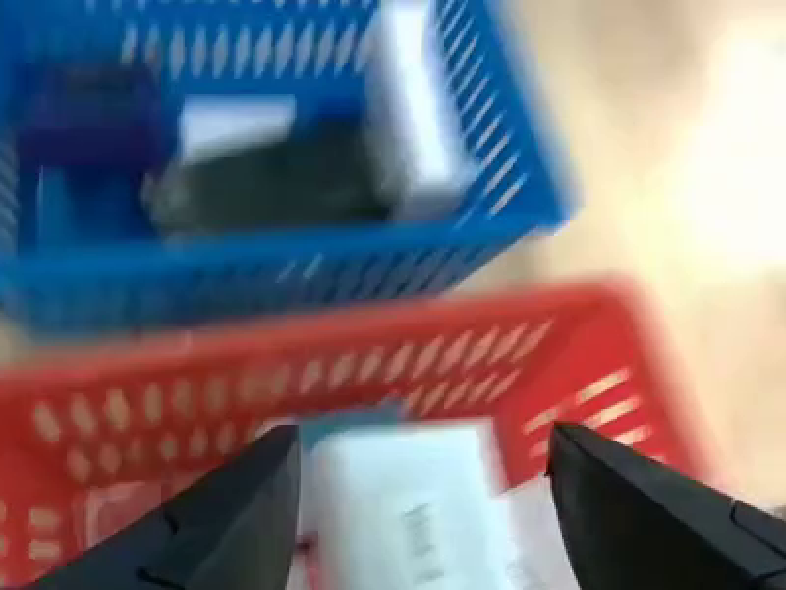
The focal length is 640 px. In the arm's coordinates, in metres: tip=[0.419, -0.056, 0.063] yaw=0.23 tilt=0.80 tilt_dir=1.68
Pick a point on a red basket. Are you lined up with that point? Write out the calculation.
Red basket: pixel (20, 439)
Where the gripper would land if lowered vertically: (418, 485)
Gap right in the picture ≈ -0.083 m
Gap up in the picture ≈ 0.010 m
Picture right, in the arm's axes = (cos(yaw), sin(yaw)) = (cos(0.23), sin(0.23)) = (0.974, 0.228)
Picture up, in the arm's axes = (-sin(yaw), cos(yaw)) = (-0.228, 0.974)
Move = gap right × picture right + gap up × picture up = -0.083 × (0.974, 0.228) + 0.010 × (-0.228, 0.974) = (-0.083, -0.009) m
Goal = tip + move = (0.419, -0.056) + (-0.083, -0.009) = (0.336, -0.065) m
Length of the move = √((-0.083)² + (-0.009)²) = 0.083 m
Lined up (within 0.02 m)? 0.083 ≥ 0.02, so no
